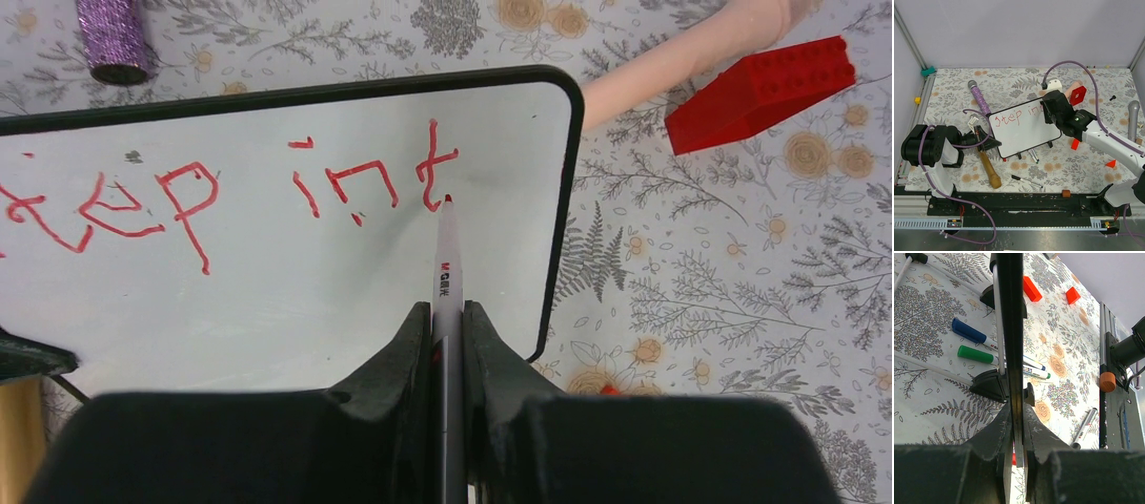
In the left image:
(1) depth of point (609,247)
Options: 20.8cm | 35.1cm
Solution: 35.1cm
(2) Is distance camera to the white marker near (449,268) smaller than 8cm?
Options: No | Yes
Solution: No
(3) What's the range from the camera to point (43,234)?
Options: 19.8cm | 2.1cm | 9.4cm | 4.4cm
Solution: 19.8cm
